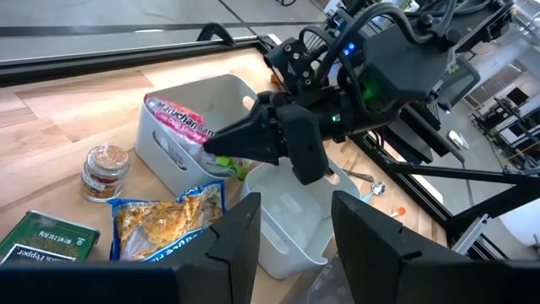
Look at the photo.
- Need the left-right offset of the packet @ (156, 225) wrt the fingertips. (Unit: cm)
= left: 11.7
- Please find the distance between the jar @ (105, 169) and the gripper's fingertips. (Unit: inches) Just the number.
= 8.9
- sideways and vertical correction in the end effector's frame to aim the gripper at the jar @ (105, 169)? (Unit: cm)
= left: 17.0, then down: 4.7
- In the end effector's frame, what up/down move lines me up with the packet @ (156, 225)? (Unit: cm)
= down: 9.0
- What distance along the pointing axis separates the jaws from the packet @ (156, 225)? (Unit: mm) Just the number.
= 116
